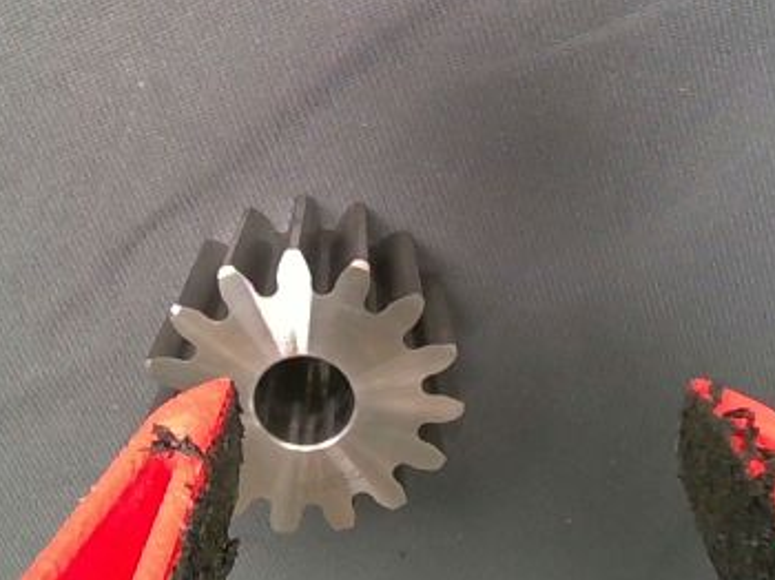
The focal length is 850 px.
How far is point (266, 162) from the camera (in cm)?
15.1
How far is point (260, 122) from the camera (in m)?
0.149
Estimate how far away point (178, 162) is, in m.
0.150
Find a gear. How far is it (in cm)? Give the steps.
Location: (311, 315)
Edges: (237, 240), (404, 493)
Span in the image = sqrt((404 - 237)**2 + (493 - 240)**2) = 303 px
Real span ~ 4.9 cm
Depth = focal length * real span / span in the image = 850 * 4.9 / 303 = 13.7 cm
